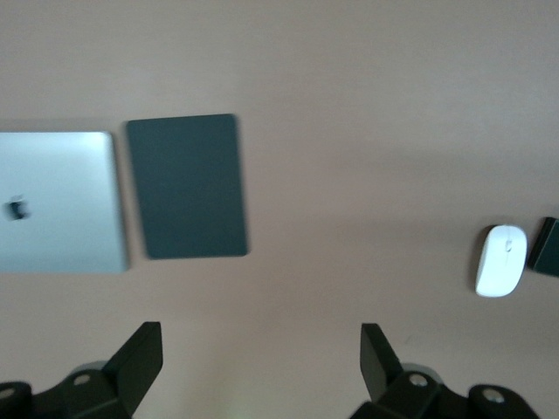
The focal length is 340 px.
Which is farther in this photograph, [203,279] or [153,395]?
[153,395]

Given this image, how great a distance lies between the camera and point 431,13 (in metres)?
0.431

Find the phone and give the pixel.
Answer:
(548, 247)

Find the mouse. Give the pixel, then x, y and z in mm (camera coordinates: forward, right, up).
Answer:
(500,260), at (484, 314, -68)

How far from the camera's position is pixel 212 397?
577 mm

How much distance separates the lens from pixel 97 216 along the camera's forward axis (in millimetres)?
491

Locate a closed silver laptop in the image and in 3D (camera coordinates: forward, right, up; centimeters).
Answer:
[57, 203], at (48.8, -32.7, 1.4)

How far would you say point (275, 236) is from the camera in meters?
0.506

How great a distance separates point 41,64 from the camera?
451 mm

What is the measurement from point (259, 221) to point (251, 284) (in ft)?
0.335

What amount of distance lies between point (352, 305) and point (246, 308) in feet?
0.547

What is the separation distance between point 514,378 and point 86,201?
0.735m

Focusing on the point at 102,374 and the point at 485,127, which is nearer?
the point at 102,374

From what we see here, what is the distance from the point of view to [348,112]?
1.514 ft

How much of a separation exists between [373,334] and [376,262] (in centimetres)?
39.2

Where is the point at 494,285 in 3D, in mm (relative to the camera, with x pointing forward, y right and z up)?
(497, 315, -106)

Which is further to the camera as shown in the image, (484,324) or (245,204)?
(484,324)

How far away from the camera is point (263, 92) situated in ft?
1.497

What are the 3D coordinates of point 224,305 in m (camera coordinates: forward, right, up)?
(0.535, -0.092, -0.147)

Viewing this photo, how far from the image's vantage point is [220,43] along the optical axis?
44.2cm
